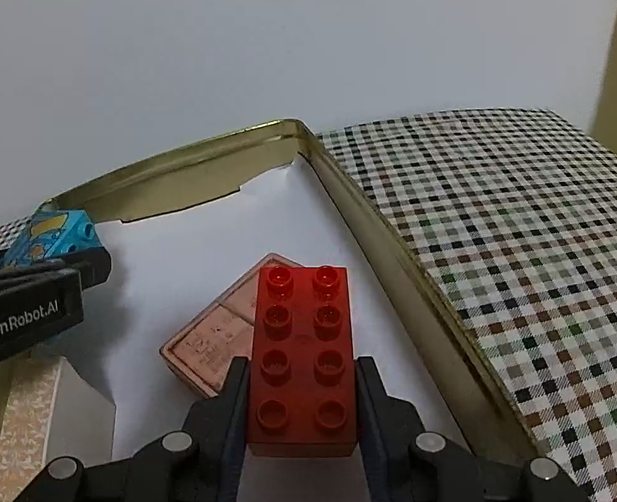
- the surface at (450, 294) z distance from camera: 184 mm
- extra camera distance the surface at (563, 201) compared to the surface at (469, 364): 119 mm
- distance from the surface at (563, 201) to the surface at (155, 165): 286 mm
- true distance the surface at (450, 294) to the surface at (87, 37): 343 mm
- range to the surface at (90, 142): 322 mm
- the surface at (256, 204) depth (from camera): 255 mm
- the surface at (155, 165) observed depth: 249 mm
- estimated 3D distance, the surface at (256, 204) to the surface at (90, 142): 202 mm
